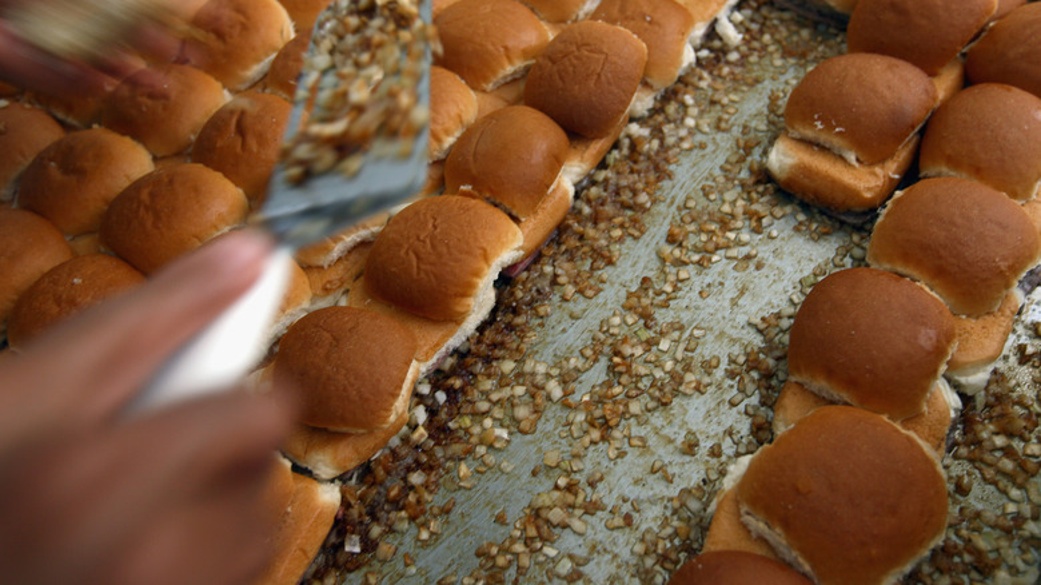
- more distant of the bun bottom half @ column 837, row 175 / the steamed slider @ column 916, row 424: The bun bottom half.
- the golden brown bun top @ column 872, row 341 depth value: 31cm.
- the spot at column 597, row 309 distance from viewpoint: 37cm.
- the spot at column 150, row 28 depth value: 32cm.
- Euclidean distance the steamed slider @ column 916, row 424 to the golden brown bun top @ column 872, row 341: 3cm.
